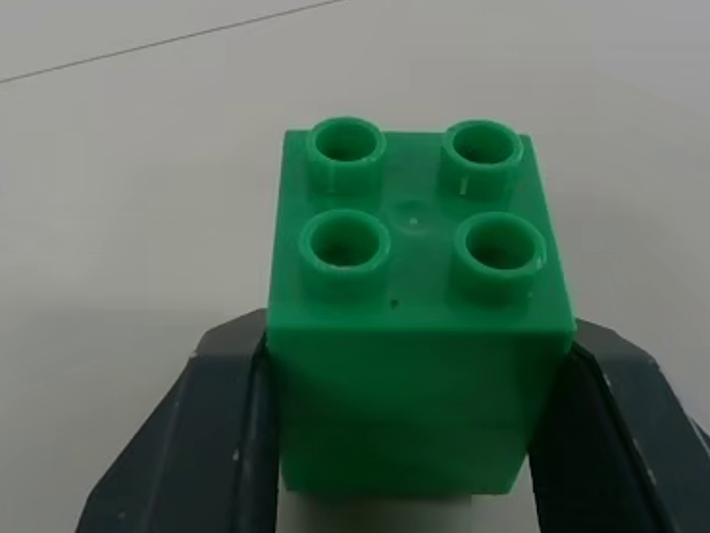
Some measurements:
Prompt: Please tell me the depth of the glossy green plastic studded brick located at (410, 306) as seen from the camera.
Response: 78 mm

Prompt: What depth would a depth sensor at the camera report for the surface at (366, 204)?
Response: 88 mm

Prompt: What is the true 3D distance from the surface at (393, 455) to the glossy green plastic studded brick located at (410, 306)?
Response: 26 mm

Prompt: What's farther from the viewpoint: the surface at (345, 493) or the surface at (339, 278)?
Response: The surface at (345, 493)

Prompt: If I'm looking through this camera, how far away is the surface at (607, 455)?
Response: 68 mm

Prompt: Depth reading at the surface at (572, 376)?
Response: 79 mm

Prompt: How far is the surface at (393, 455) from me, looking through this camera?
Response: 95 mm

